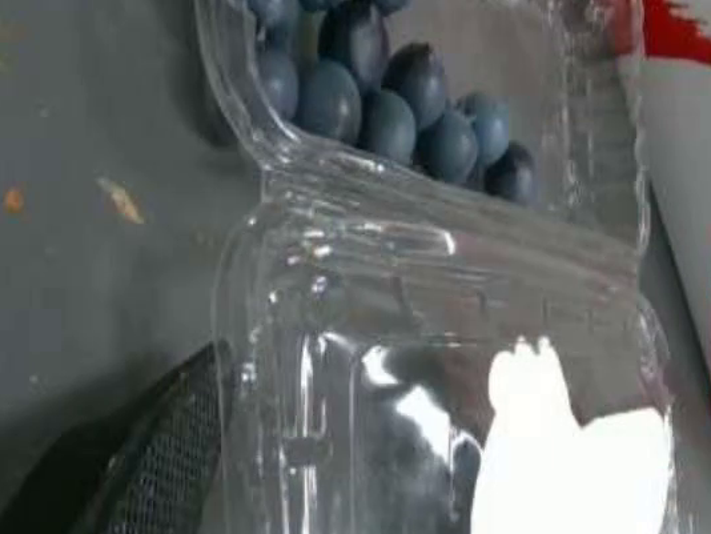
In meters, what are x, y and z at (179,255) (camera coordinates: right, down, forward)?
(-0.036, -0.002, 0.143)

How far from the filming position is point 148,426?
97 mm

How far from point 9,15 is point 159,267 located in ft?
0.15

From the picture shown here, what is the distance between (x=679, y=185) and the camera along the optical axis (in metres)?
0.34

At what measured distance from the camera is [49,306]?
12.2cm

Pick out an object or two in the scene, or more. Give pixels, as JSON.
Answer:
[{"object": "lid", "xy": [470, 489]}]

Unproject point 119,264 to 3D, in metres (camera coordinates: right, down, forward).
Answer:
(-0.045, 0.000, 0.133)

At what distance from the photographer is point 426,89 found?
0.18m

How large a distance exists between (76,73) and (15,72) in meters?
0.01

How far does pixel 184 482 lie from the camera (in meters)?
0.10

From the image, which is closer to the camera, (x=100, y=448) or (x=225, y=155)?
(x=100, y=448)

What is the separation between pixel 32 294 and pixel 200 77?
59mm

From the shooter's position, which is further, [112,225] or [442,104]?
[442,104]

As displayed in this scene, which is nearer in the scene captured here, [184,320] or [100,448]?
[100,448]

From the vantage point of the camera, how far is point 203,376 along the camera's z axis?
4.44 inches

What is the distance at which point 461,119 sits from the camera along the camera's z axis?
0.620 ft

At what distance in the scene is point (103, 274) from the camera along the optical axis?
13.0 cm
